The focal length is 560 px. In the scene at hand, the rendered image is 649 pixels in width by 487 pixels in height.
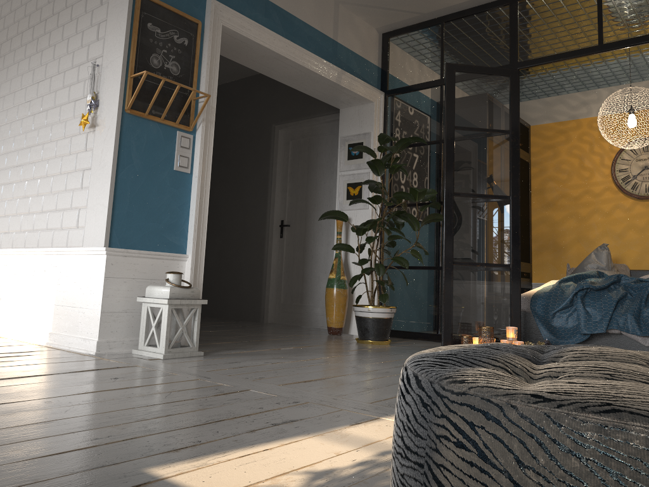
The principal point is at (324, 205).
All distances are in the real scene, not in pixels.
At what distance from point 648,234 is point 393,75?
346 cm

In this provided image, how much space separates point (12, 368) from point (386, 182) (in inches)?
143

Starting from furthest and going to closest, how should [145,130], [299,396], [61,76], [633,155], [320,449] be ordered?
[633,155]
[61,76]
[145,130]
[299,396]
[320,449]

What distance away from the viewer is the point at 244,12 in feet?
13.7

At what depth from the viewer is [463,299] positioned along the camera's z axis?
4411 mm

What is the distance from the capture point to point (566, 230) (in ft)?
22.5

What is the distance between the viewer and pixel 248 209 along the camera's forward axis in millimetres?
6701

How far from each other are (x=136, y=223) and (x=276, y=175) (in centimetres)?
328

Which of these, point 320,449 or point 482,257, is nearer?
point 320,449

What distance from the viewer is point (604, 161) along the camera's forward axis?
6.71m

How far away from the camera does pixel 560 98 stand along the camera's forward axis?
23.4 feet

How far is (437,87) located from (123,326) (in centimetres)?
346

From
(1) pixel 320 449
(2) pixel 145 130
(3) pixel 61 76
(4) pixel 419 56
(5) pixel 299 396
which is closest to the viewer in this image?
(1) pixel 320 449

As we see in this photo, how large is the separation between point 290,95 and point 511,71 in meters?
2.68

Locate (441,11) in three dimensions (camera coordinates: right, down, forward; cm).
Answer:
(108, -179, 520)

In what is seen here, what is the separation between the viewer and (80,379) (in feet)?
7.71

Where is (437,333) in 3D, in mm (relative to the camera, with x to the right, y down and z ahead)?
(982, 1111, 4865)

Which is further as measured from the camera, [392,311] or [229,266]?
[229,266]

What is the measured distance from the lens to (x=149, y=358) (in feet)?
9.97

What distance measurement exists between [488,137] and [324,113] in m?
2.10

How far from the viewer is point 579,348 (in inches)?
33.3

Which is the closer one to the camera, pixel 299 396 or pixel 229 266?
pixel 299 396

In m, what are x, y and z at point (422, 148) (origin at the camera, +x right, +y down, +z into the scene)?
(0.91, -0.53, 5.22)
